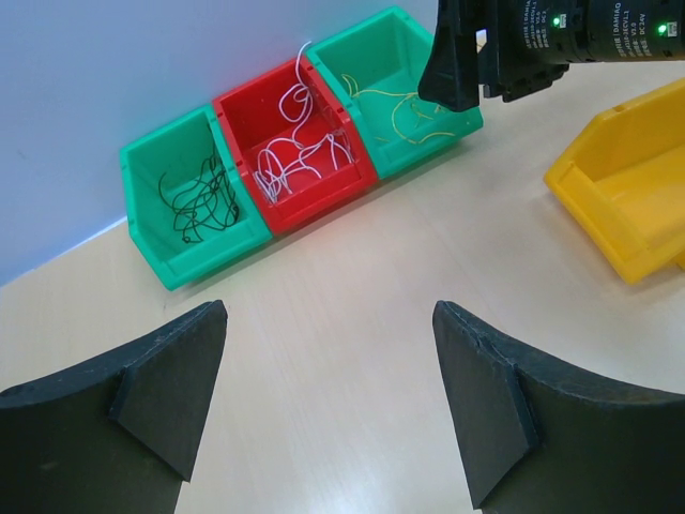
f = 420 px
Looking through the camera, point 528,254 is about 368 mm away.
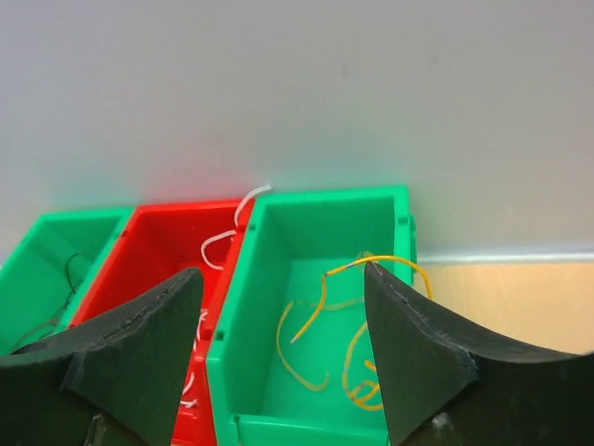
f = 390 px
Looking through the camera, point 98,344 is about 76 mm away.
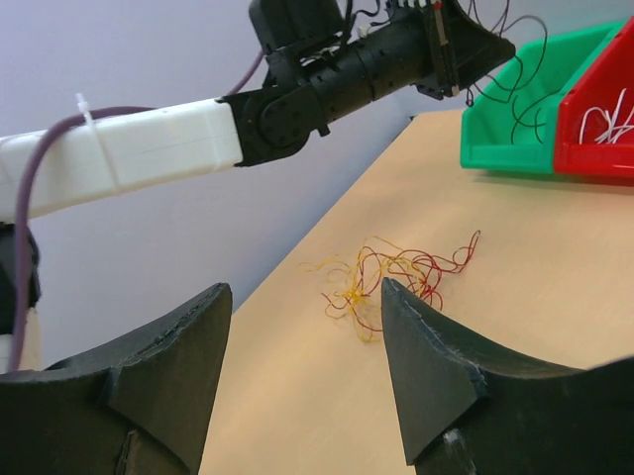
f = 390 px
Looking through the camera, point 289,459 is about 379 mm away.
